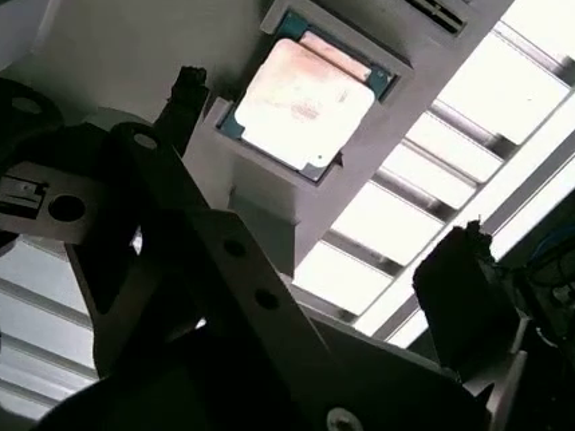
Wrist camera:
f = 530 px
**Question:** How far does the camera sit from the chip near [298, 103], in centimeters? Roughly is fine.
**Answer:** 20 centimeters

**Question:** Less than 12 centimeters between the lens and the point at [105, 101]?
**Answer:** No

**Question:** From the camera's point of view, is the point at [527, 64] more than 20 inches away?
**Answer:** No

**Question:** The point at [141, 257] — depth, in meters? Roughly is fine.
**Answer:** 0.10 meters

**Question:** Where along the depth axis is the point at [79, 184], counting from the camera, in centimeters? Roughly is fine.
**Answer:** 10 centimeters

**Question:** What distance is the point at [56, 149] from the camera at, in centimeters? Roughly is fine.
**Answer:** 10 centimeters

